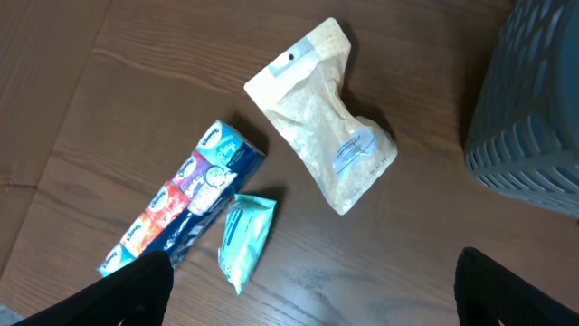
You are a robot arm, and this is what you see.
i need the depth for the beige pouch
Use cm. Round it.
36
i need the depth for the teal packet
Use cm. Round it.
37
i need the depth for the colourful tissue pack at <192, 198>
Use cm. Round it.
38
how wide the teal packet is in cm? Round it.
5
Work out how long the teal packet is. Use cm. Round it.
11
